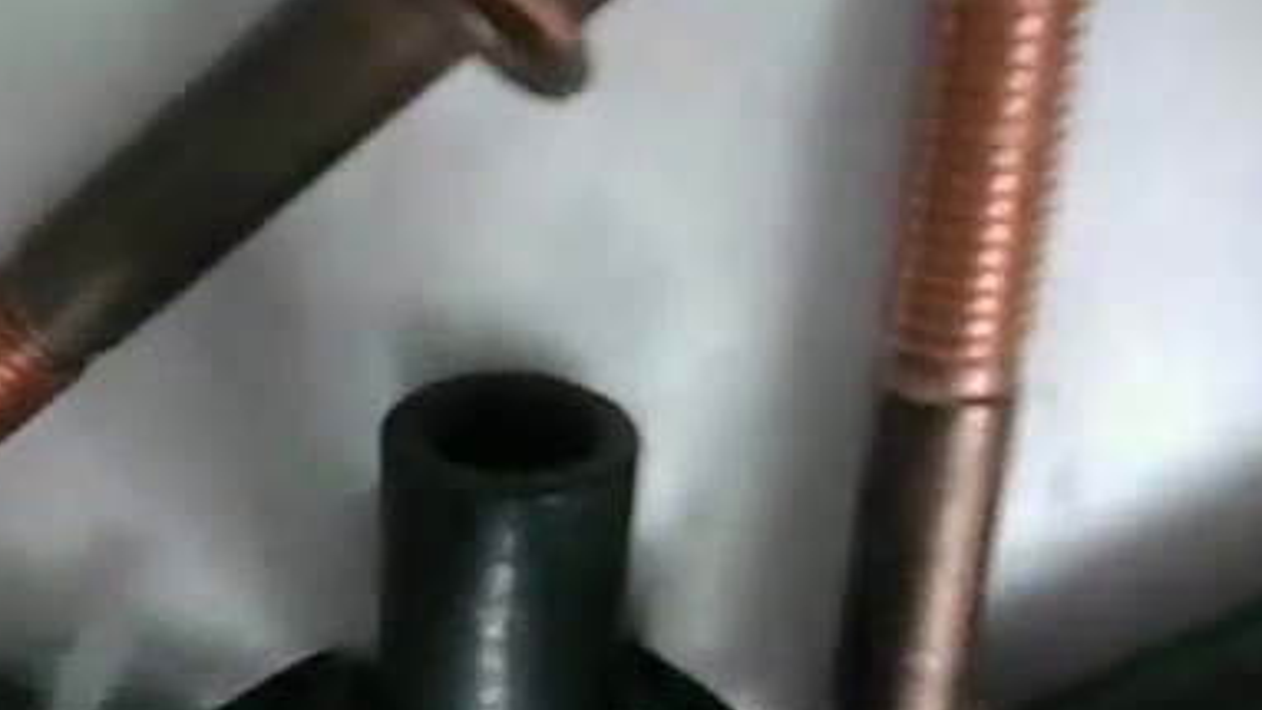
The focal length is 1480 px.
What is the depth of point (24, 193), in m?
0.11
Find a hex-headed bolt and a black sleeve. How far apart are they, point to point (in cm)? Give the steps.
Hex-headed bolt: pixel (229, 143), depth ≈ 9.9 cm
Black sleeve: pixel (510, 605), depth ≈ 10.6 cm
Difference across the image ≈ 3.6 cm
Depth difference = 10.6 − 9.9 = 0.7 cm
Distance = √(difference across the image² + depth difference²) = √(3.6² + 0.7²) = 3.7 cm
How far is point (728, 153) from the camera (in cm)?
10.2
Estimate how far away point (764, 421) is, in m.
0.11
